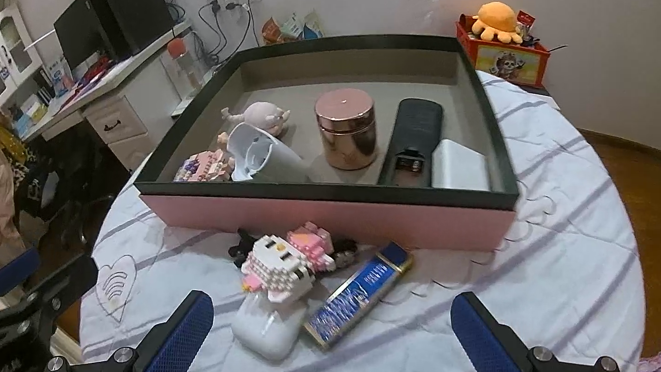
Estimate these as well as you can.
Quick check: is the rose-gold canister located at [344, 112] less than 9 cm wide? yes
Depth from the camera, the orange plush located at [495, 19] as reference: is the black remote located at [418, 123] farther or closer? closer
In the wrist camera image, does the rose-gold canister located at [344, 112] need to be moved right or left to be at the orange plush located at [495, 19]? right
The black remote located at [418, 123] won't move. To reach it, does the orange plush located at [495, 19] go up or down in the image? down
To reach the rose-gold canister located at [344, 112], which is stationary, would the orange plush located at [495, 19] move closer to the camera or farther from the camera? closer
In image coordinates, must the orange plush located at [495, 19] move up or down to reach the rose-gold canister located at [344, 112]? down
